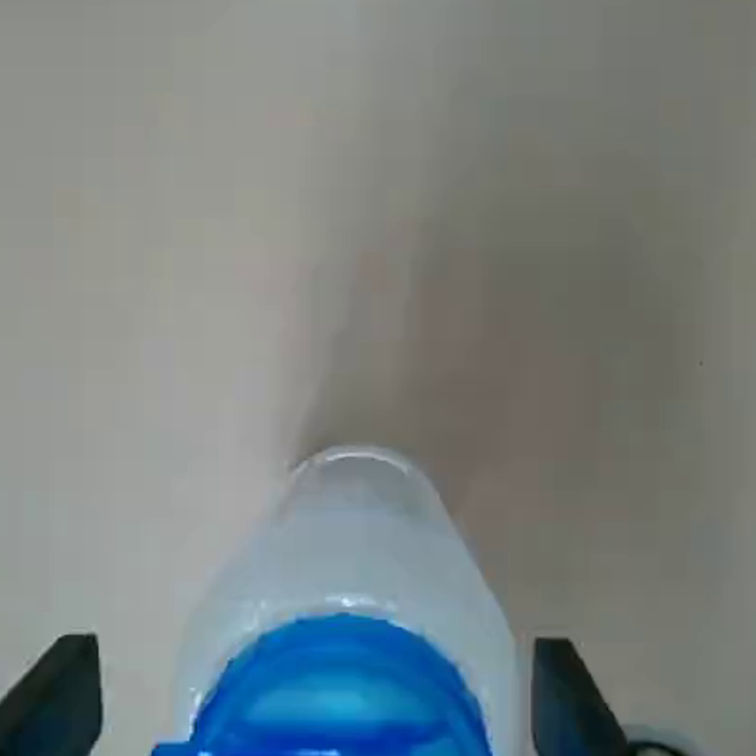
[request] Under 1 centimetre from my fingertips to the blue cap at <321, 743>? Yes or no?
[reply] No.
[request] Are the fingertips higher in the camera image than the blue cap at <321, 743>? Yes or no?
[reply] Yes.
